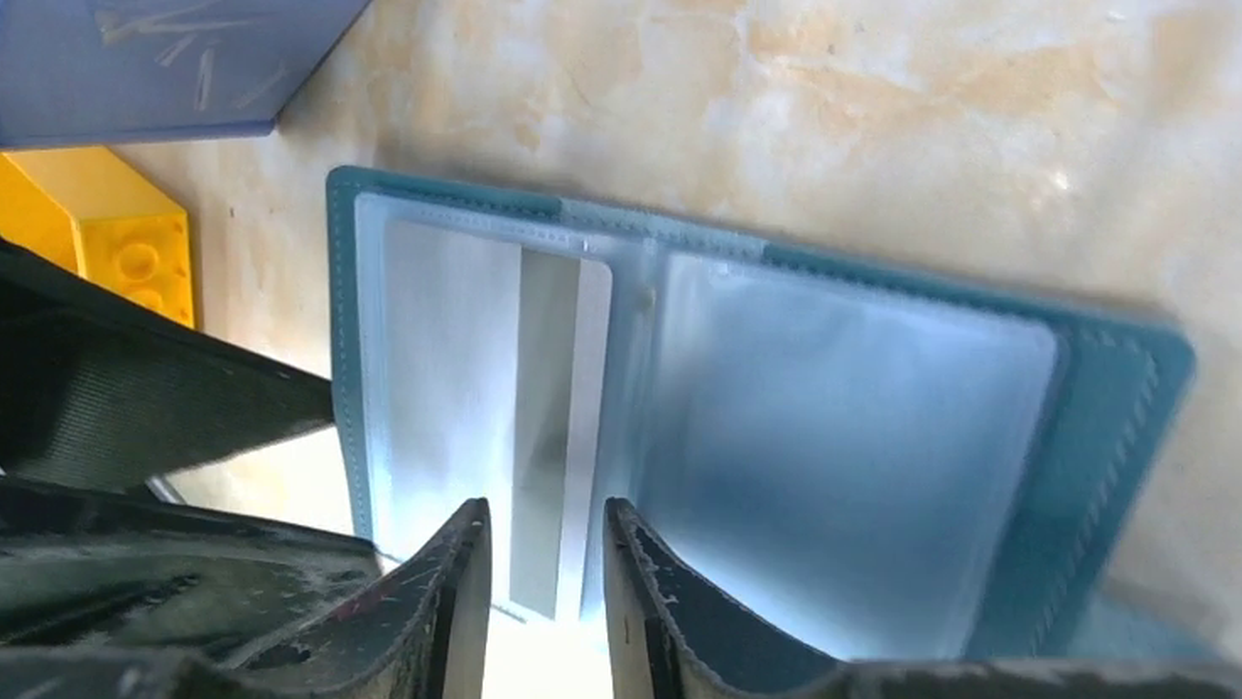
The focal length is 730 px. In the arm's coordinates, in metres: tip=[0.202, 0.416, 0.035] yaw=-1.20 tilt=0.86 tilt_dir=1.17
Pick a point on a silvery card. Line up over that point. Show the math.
Silvery card: at (564, 406)
Spot straight below the gripper: (569, 499)
Offset right in the image ≈ -0.001 m
Offset up in the image ≈ 0.021 m
Image right, in the arm's axes = (cos(yaw), sin(yaw)) = (cos(-1.20), sin(-1.20)) = (0.362, -0.932)
Image up, in the arm's axes = (-sin(yaw), cos(yaw)) = (0.932, 0.362)
Move = offset right × image right + offset up × image up = -0.001 × (0.362, -0.932) + 0.021 × (0.932, 0.362) = (0.019, 0.009) m
Target = tip + move = (0.202, 0.416) + (0.019, 0.009) = (0.221, 0.425) m
Length of the move = √(0.019² + 0.009²) = 0.021 m
Lined up before the move (within 0.02 m)? 0.021 ≥ 0.02, so no
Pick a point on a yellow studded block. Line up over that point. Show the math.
Yellow studded block: at (129, 254)
Spot straight below the gripper: (569, 499)
Offset right in the image ≈ -0.166 m
Offset up in the image ≈ 0.040 m
Image right, in the arm's axes = (cos(yaw), sin(yaw)) = (cos(-1.20), sin(-1.20)) = (0.362, -0.932)
Image up, in the arm's axes = (-sin(yaw), cos(yaw)) = (0.932, 0.362)
Move = offset right × image right + offset up × image up = -0.166 × (0.362, -0.932) + 0.040 × (0.932, 0.362) = (-0.023, 0.169) m
Target = tip + move = (0.202, 0.416) + (-0.023, 0.169) = (0.179, 0.585) m
Length of the move = √((-0.023)² + 0.169²) = 0.171 m
Lined up before the move (within 0.02 m)? 0.171 ≥ 0.02, so no
